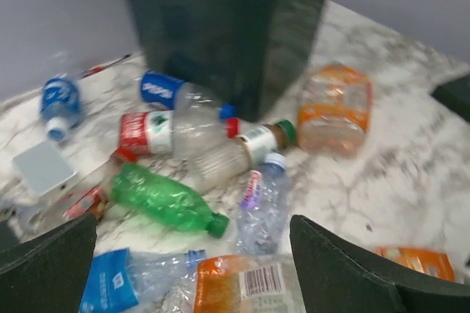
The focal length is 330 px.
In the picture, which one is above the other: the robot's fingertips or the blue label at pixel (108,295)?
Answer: the robot's fingertips
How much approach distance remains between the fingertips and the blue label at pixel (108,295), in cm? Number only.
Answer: 4.8
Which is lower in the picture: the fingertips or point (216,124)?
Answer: the fingertips
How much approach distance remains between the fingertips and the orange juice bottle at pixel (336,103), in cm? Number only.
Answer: 32.4
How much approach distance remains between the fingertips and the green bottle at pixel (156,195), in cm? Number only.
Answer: 16.9
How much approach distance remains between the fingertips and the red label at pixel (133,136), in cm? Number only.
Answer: 28.6
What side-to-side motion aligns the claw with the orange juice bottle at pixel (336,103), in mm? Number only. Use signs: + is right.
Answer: 202
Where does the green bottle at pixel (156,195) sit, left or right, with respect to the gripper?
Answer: left
